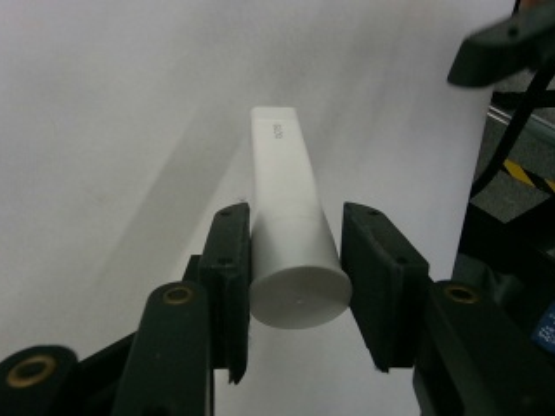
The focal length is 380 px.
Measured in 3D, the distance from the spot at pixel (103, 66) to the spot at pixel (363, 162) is 6.1 in.
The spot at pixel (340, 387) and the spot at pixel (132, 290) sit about 4.3 in from each other.
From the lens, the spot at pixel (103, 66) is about 7.9 in away.
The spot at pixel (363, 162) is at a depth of 8.9 in.
